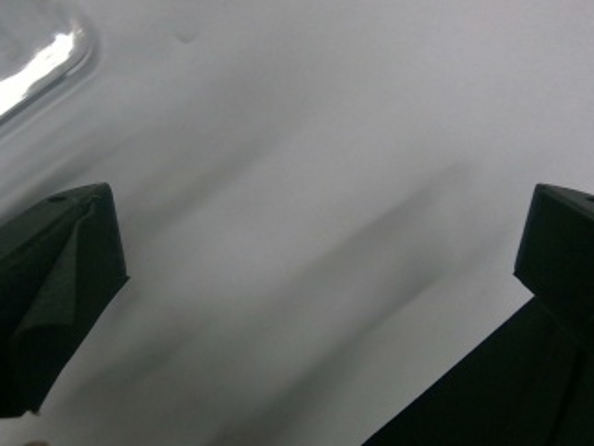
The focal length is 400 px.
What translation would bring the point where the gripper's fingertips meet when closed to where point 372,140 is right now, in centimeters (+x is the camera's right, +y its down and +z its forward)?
(1.4, -1.8, 0.0)

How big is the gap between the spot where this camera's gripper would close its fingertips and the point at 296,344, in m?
0.038

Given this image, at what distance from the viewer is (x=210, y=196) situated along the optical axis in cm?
10.2

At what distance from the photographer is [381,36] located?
107 millimetres

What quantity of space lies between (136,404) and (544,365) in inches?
4.66

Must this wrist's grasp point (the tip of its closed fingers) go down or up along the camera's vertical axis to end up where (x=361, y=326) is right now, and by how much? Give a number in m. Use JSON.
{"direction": "down", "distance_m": 0.033}

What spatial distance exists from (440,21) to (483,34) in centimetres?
1.3

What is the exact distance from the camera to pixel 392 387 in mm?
113

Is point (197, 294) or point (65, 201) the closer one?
point (65, 201)

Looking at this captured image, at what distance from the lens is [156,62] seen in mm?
98

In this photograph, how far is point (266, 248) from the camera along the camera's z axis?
10.5 centimetres

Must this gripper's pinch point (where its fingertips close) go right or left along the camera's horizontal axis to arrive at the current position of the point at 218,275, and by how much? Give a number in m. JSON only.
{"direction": "left", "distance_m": 0.026}

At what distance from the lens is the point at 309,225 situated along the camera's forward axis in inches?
4.19

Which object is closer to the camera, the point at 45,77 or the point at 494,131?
the point at 45,77

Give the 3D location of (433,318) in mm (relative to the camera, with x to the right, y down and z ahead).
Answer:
(39, 27, 114)

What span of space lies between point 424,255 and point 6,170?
0.107 meters

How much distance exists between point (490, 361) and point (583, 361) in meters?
0.032

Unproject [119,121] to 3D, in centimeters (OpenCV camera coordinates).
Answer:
(-4.3, -2.4, 9.7)

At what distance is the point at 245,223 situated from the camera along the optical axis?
0.340ft

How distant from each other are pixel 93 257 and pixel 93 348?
0.036 meters

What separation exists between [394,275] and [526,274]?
0.111 feet

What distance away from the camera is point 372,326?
0.111 meters

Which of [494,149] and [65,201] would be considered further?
[494,149]

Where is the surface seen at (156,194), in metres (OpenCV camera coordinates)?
(-0.034, -0.007, 0.100)

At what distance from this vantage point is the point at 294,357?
0.354 feet
